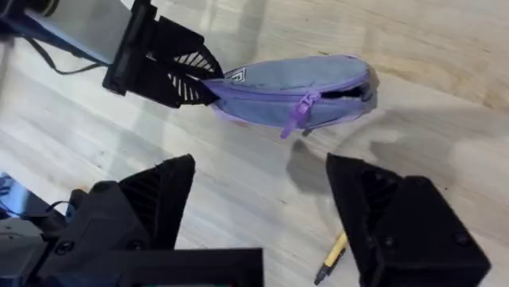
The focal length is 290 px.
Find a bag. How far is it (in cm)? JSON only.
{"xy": [306, 92], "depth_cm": 30.3}
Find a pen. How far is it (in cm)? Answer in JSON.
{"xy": [338, 250], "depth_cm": 38.4}
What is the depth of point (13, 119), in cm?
62.9
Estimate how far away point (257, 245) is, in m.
0.435
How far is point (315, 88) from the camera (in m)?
0.300
